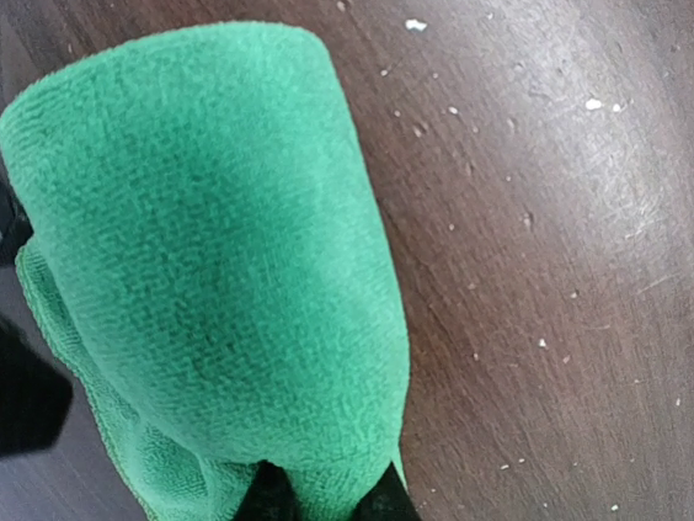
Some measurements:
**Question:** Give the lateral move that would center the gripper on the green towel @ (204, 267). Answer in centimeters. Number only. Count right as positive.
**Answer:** -1.9

